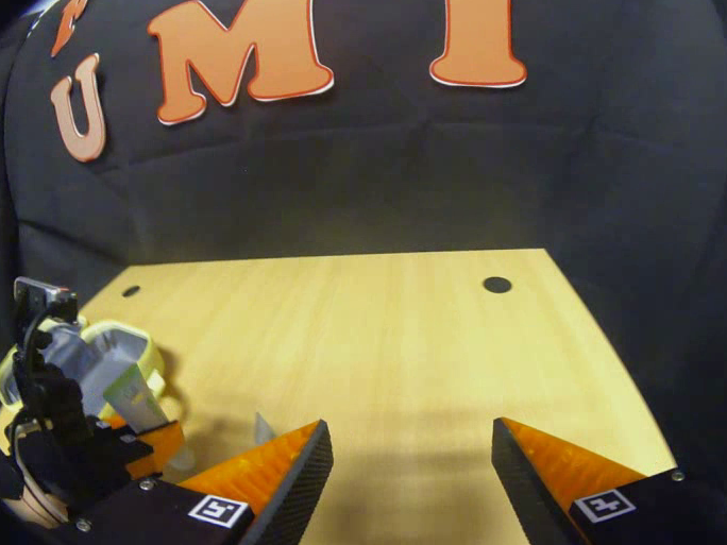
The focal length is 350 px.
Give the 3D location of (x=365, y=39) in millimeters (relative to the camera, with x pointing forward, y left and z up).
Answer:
(425, 11, 420)

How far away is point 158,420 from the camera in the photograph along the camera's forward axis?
276 mm

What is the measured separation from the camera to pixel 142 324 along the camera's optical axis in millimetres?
591

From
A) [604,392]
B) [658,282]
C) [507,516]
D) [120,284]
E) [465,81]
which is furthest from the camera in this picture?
[120,284]

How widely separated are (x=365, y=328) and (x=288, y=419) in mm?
206

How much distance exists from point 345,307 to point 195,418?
1.066 feet

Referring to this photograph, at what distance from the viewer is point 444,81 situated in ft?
1.524

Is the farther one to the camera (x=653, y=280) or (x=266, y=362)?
(x=653, y=280)

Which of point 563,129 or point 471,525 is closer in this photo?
point 471,525

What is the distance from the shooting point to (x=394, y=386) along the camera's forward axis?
41.9 cm

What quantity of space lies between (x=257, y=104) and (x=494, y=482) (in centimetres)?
70.8

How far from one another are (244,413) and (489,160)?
0.603m

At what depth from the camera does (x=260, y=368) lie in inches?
18.51

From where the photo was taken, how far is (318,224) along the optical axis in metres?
0.693

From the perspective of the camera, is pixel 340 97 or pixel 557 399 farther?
pixel 340 97

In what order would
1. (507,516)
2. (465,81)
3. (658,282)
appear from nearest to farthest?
(507,516) → (465,81) → (658,282)

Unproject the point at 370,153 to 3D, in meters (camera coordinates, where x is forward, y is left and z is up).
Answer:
(0.574, -0.008, 0.239)

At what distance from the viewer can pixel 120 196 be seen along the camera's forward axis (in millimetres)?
667

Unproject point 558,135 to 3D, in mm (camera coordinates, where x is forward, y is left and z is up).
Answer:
(497, -343, 286)

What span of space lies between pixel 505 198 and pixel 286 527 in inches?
25.91

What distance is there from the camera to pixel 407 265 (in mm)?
692

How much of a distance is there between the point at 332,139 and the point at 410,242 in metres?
0.290

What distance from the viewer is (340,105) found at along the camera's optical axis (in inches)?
20.19
